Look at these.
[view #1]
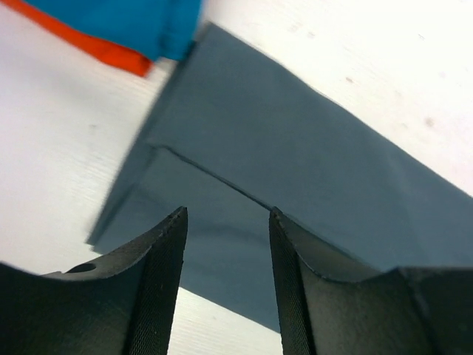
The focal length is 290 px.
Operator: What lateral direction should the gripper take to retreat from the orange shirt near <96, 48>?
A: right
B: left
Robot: A
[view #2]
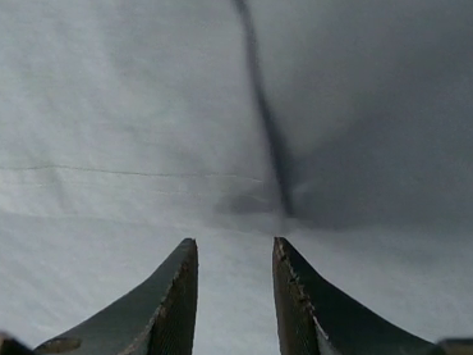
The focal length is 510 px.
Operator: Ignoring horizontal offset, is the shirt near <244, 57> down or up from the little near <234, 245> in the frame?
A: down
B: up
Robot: B
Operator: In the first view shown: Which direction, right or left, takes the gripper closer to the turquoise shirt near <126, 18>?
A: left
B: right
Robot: A
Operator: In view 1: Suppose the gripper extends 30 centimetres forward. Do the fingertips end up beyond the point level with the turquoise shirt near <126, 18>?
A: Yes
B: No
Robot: A
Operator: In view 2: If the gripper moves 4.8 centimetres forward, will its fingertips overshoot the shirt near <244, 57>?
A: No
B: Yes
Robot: B
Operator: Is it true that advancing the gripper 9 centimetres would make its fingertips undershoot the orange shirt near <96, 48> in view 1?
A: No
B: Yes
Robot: B
